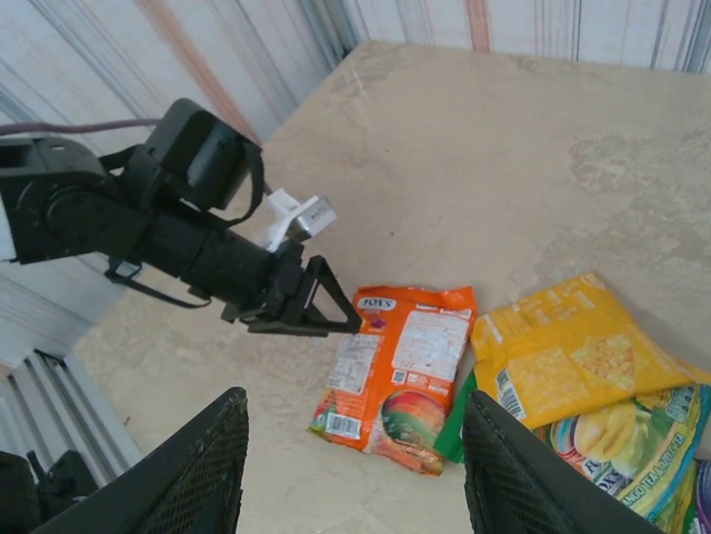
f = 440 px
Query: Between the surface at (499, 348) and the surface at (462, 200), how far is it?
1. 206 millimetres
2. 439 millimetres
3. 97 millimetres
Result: 1
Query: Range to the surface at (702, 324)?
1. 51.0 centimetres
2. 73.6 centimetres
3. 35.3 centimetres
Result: 3
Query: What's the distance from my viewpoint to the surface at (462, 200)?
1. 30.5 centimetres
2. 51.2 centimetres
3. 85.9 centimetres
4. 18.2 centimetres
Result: 2
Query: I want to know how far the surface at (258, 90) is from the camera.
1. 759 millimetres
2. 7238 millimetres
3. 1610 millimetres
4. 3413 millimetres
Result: 1
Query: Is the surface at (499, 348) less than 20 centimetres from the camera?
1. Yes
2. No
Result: 2
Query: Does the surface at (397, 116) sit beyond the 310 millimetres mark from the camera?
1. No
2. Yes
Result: 2
